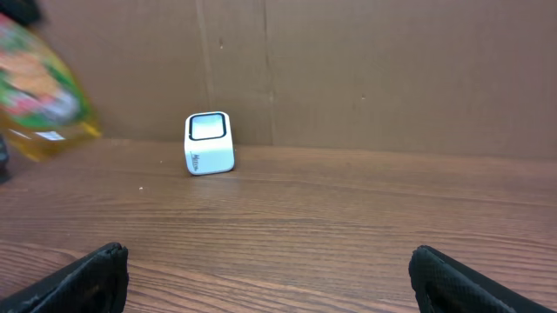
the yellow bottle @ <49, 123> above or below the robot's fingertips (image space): above
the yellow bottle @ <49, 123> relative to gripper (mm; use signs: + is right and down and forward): -170, -6, 127
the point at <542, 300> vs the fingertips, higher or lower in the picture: lower
